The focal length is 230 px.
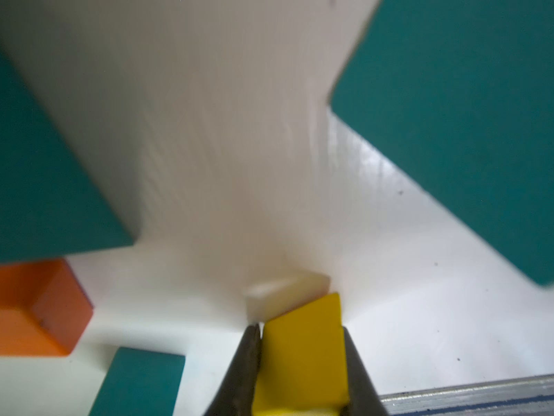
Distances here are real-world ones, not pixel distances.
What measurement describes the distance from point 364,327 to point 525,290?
6.5 centimetres

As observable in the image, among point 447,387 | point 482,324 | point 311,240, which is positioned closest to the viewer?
point 311,240

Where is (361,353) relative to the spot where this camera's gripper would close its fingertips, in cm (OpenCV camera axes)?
(3.7, 2.3, 2.6)

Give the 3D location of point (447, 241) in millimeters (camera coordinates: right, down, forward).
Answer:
(52, 9, 65)

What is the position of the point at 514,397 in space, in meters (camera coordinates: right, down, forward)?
(0.223, 0.166, 0.198)

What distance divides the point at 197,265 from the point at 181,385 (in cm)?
11.9

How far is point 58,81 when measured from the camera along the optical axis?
0.041 m

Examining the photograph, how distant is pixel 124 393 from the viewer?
10.0 centimetres

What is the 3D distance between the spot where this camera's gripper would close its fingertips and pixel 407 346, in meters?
0.067

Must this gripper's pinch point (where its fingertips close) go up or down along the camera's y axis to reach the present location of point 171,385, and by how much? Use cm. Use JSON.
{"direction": "down", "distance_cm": 2.3}

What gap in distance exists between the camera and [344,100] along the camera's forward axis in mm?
41

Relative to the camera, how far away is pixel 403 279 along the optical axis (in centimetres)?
7.8

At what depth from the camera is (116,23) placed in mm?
36

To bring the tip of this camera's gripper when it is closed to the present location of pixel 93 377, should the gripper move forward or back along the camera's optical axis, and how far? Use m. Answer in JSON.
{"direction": "forward", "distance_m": 0.038}

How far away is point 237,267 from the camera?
7.3cm

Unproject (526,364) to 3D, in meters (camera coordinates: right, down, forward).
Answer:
(0.172, 0.101, 0.145)

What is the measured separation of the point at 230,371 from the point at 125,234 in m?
0.048

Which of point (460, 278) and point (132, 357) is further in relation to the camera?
point (132, 357)

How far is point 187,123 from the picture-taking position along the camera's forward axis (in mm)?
45

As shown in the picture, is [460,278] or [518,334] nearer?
[460,278]

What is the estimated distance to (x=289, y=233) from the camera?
2.50 inches

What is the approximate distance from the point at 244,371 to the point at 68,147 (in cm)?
6.9

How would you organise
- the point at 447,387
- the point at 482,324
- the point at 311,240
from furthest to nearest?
the point at 447,387
the point at 482,324
the point at 311,240

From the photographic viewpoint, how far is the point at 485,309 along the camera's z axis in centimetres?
9.3

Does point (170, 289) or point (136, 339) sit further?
point (136, 339)

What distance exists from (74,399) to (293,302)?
172 mm

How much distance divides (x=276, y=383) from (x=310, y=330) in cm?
1.9
